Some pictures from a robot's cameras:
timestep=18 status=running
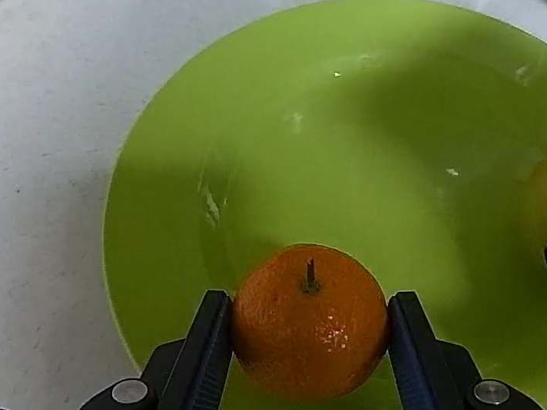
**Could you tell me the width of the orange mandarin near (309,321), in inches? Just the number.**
1.5

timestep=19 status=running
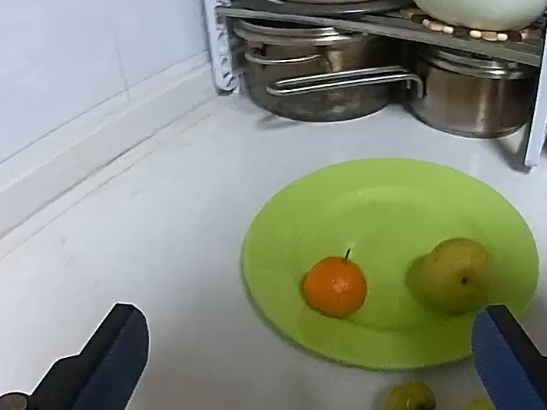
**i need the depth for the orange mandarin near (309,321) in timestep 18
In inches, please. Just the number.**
4.0

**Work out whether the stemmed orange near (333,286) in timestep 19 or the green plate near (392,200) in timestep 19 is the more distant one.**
green plate

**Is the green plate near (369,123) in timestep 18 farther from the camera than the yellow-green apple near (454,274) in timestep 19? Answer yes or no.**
No.

